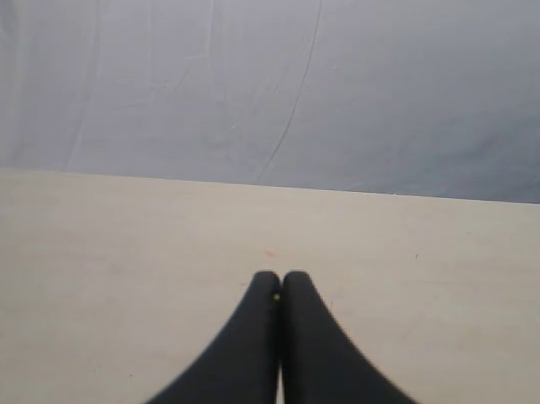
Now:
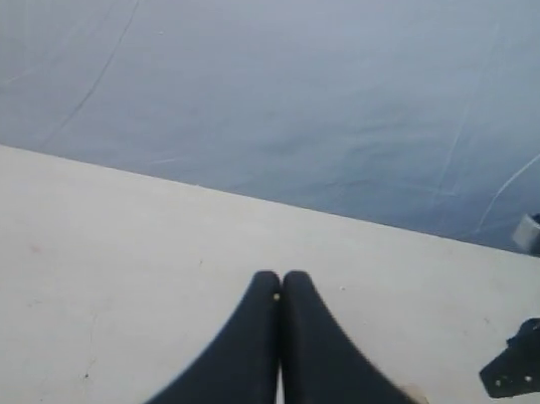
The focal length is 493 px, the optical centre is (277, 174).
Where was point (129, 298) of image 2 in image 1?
[355, 287]
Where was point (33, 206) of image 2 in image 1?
[258, 223]
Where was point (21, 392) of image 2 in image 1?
hidden
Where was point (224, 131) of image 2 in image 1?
[408, 145]
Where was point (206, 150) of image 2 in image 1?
[394, 168]
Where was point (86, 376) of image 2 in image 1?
hidden
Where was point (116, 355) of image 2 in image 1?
[355, 331]
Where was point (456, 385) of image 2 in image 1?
out of view
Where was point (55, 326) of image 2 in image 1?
hidden
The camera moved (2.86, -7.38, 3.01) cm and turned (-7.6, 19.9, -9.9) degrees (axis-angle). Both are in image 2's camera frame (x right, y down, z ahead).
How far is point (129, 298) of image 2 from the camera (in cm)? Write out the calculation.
Same point in image 1: (355, 287)
Lens distortion: small
Without the rotation = (355, 287) rotated by (7.6, -19.9, 9.9) degrees = (168, 217)
Shift in y = 217 - 298 = -81 px
Pixels from centre = 217 - 174 = 43 px
Depth = (focal length * move down - pixels from centre * move ahead) / shift = (493 * (-7.38) - 43 * 3.01) / (-81) = (-3638.34 - 129.43) / (-81) = -3767.77 / (-81) = 46.5 cm
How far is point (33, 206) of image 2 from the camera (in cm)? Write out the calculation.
Same point in image 1: (258, 223)
Lens distortion: small
Without the rotation = (258, 223) rotated by (7.6, -19.9, 9.9) degrees = (75, 138)
Shift in y = 138 - 206 = -68 px
Pixels from centre = 138 - 174 = -36 px
Depth = (focal length * move down - pixels from centre * move ahead) / shift = (493 * (-7.38) - (-36) * 3.01) / (-68) = (-3638.34 - (-108.36)) / (-68) = -3529.98 / (-68) = 51.9 cm
